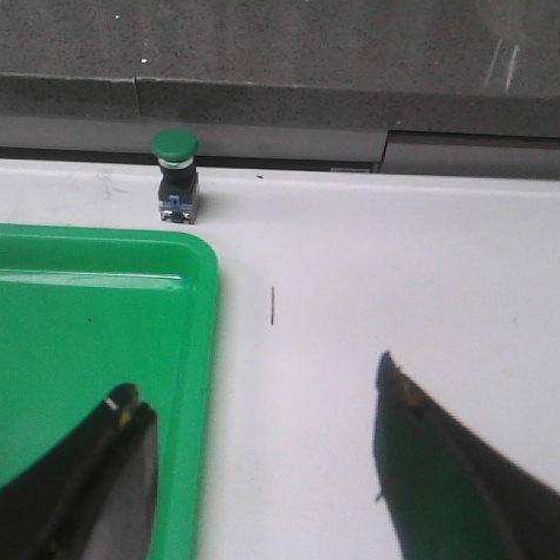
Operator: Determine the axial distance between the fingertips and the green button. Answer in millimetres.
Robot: roughly 371 mm
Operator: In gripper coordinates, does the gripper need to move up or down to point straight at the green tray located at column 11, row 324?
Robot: down
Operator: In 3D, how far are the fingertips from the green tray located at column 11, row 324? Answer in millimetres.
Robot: roughly 364 mm
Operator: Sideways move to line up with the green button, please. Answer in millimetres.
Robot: left: 67 mm
